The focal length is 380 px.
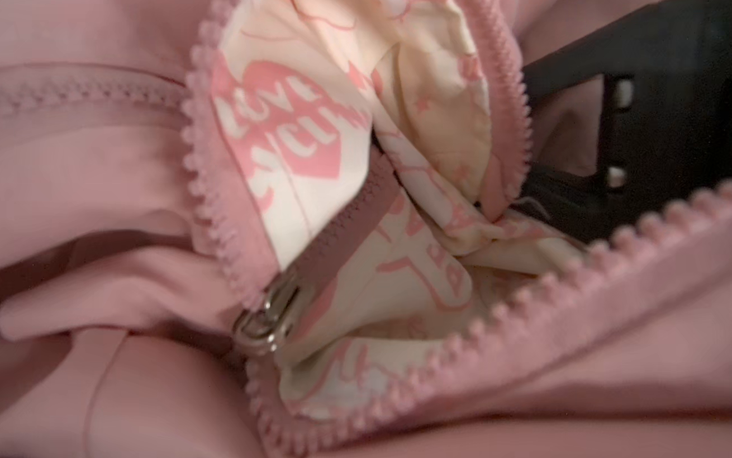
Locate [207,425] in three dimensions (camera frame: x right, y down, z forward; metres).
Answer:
(-0.027, 0.030, 0.063)

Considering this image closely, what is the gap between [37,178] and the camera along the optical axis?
5.7 centimetres

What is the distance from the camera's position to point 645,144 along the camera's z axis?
10.1cm

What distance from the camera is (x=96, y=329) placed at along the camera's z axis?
0.067 metres

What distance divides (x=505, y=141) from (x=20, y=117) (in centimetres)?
11.8

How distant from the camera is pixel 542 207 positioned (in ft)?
0.410

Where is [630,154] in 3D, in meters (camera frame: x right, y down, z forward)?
(0.071, -0.020, 0.107)

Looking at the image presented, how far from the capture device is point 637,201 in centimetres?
11.1

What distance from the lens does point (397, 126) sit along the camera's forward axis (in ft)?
0.379

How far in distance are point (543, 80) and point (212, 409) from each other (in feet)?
0.372

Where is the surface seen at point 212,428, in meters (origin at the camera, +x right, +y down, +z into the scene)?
(-0.026, 0.030, 0.063)

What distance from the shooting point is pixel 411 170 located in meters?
0.113

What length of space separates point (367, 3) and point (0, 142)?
7.7cm

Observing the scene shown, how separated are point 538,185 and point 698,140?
39 millimetres

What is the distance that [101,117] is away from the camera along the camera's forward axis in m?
0.062

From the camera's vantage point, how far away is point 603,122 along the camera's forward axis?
0.109 metres
